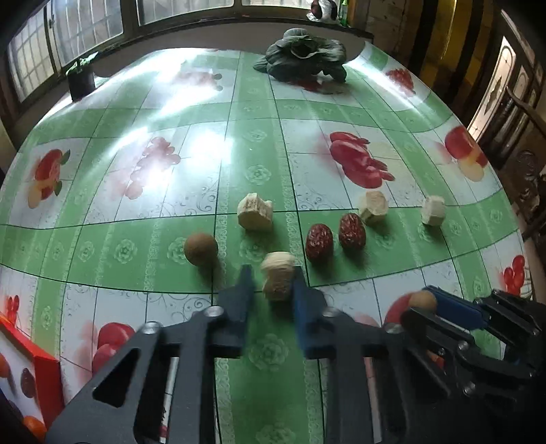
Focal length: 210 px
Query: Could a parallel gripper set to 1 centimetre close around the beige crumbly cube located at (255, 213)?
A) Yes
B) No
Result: B)
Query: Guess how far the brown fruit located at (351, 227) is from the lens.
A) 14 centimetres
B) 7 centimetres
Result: A)
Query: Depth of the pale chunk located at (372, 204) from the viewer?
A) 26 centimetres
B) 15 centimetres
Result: B)
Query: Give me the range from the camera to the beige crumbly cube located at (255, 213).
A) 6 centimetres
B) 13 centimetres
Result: B)
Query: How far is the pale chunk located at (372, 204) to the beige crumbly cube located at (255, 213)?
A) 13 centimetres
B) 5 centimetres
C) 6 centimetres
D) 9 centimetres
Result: D)
